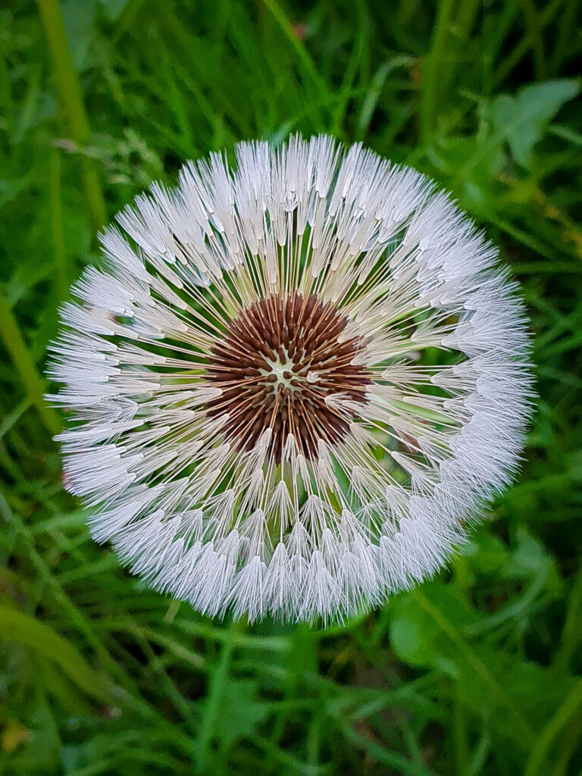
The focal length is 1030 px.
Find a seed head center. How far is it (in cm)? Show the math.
Position in the image: (286, 374)
Opposite edges: (250, 449), (315, 296)
Size in pixels = √((315 − 250)² + (449 − 296)²) = 166 px
Real size ≈ 1.5 cm
Distance = focal length × real size / size in pixels = 1030 × 1.5 / 166 = 9.3 cm
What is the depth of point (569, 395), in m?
0.113
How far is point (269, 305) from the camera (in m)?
0.095
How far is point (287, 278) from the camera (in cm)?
9.6
